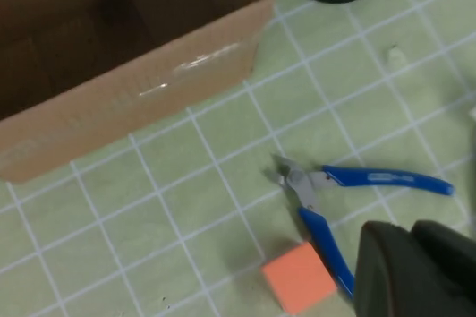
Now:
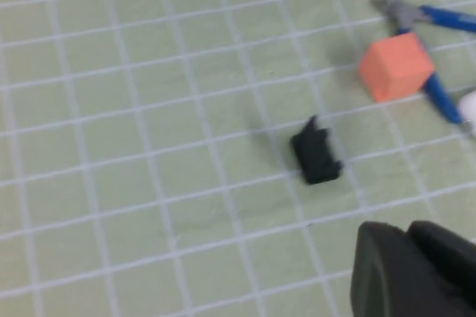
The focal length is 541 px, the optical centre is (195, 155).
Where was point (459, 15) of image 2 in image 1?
[367, 173]
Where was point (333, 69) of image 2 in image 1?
[232, 277]
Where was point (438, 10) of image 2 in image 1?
[343, 169]
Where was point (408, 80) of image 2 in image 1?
[313, 302]
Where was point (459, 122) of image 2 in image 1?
out of view
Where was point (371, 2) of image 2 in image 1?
[265, 172]
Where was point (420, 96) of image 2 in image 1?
[334, 289]
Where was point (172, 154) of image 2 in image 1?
out of view
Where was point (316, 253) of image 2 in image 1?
out of view
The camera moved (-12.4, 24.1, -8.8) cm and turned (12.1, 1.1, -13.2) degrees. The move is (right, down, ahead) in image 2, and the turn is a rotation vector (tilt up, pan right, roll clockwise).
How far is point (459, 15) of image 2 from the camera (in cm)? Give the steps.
Match in image 1: (367, 173)
Lens distortion: small
Without the rotation = (367, 173) rotated by (-12.1, -1.1, 13.2) degrees = (340, 328)
Parallax in y = 328 − 15 = 313 px
Pixels from centre = 328 − 155 = 173 px
Depth = (focal length × move down − pixels from centre × move ahead) / parallax = (541 × 24.1 − 173 × (-8.8)) / 313 = (13038.1 − (-1522.4)) / 313 = 14560.5 / 313 = 46.5 cm
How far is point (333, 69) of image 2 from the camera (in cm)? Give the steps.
Match in image 1: (232, 277)
Lens distortion: small
Without the rotation = (232, 277) rotated by (-12.1, -1.1, 13.2) degrees = (179, 409)
Parallax in y = 409 − 69 = 340 px
Pixels from centre = 409 − 155 = 254 px
Depth = (focal length × move down − pixels from centre × move ahead) / parallax = (541 × 24.1 − 254 × (-8.8)) / 340 = (13038.1 − (-2235.2)) / 340 = 15273.3 / 340 = 44.9 cm
